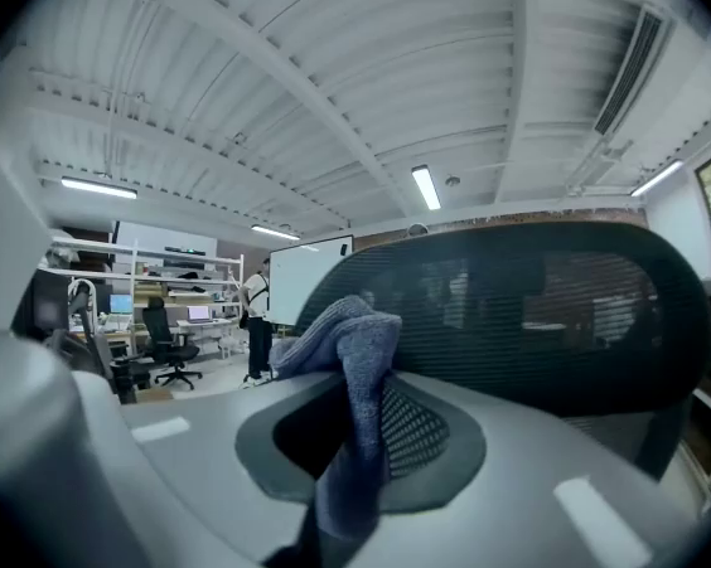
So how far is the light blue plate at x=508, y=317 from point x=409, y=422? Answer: not in the image
